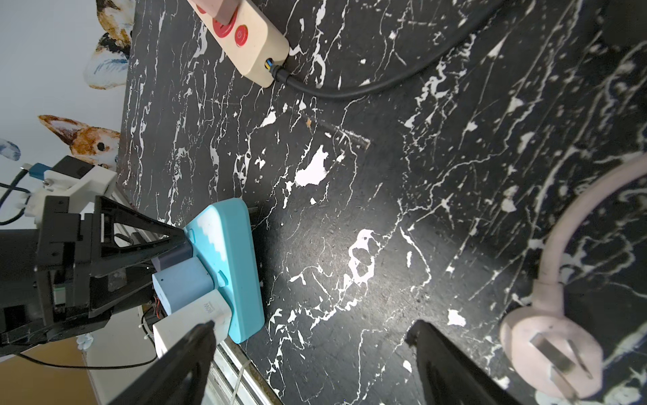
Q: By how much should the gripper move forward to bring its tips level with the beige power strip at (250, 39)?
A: 0.181 m
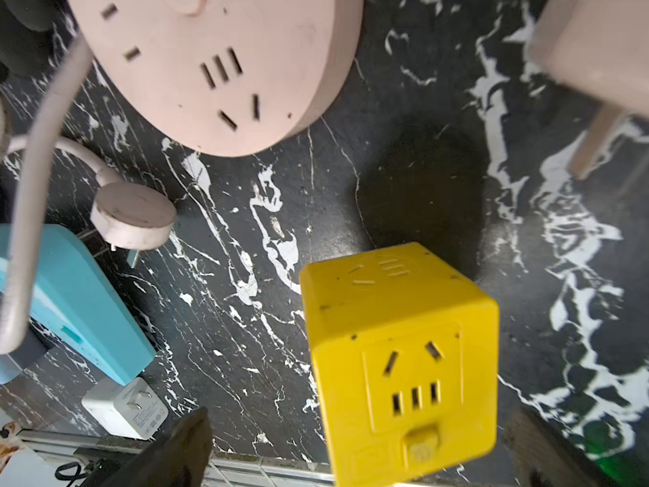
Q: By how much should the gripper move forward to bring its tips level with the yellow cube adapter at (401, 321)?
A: 0.011 m
